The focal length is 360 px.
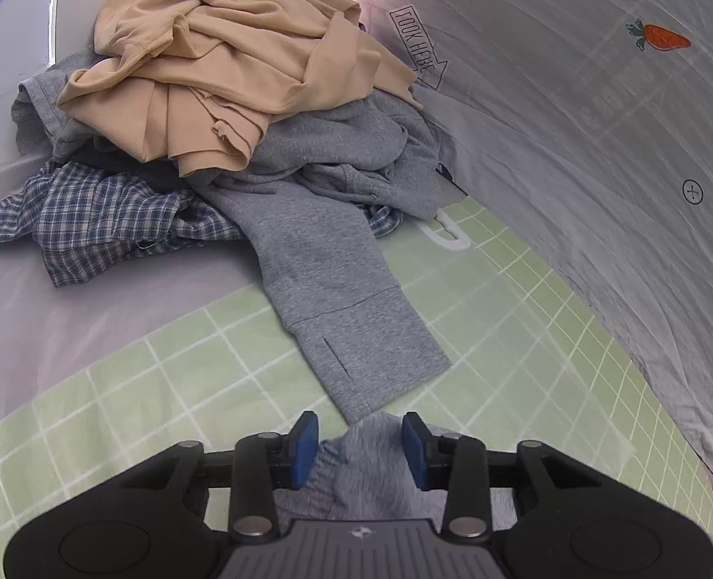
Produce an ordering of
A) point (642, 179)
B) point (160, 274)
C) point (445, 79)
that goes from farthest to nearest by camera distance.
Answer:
point (445, 79) → point (642, 179) → point (160, 274)

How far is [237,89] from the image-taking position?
243 millimetres

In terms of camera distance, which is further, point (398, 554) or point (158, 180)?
point (158, 180)

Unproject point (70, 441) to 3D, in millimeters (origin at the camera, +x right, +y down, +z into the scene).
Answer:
(-167, 81, 148)

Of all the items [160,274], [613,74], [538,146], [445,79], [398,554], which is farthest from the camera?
[445,79]

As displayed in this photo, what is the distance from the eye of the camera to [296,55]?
26.6 cm

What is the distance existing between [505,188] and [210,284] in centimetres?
37.2

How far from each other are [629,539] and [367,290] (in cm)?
23.9

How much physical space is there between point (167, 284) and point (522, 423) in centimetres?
28.7

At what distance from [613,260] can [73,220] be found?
530 millimetres

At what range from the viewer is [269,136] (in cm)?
26.9

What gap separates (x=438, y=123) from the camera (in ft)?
1.521

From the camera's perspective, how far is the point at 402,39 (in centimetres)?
44.1

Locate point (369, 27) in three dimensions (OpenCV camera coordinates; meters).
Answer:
(0.018, -0.405, 0.450)

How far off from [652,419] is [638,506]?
0.393 meters

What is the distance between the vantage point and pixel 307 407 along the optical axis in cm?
21.1

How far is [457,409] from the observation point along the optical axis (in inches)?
9.42

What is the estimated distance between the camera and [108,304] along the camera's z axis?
0.214 metres

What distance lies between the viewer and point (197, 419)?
0.186 m

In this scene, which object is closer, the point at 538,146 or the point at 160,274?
the point at 160,274

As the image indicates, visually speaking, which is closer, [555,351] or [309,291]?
[309,291]

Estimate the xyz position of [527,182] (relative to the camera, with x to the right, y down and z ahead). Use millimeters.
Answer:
(216, -143, 417)

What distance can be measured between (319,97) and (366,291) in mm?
166
